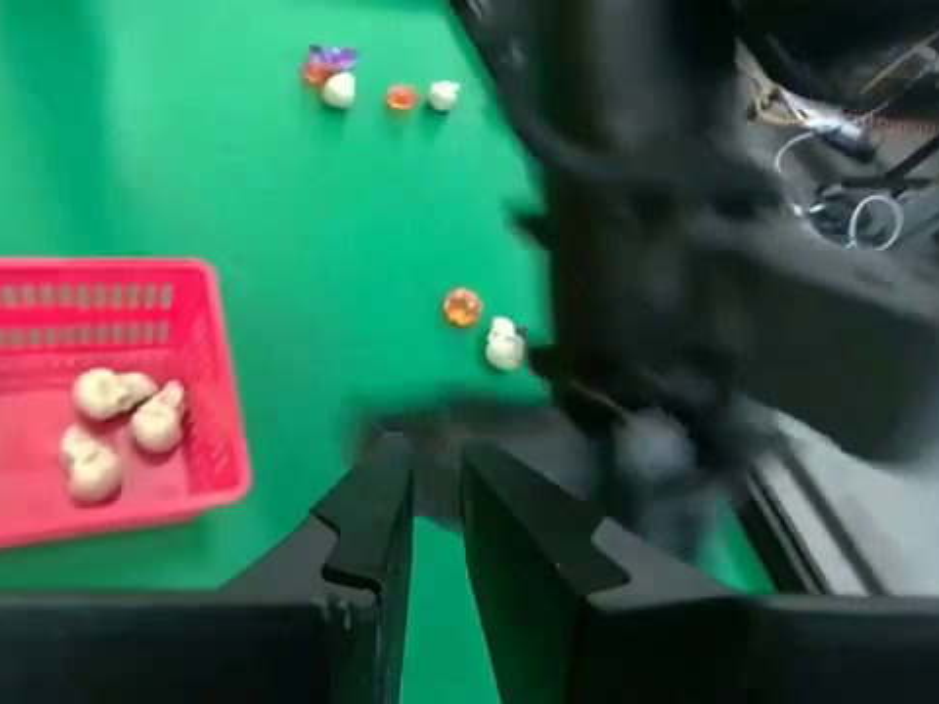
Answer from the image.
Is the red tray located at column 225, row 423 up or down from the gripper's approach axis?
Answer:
Down.
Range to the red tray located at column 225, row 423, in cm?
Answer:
About 25.4 cm.
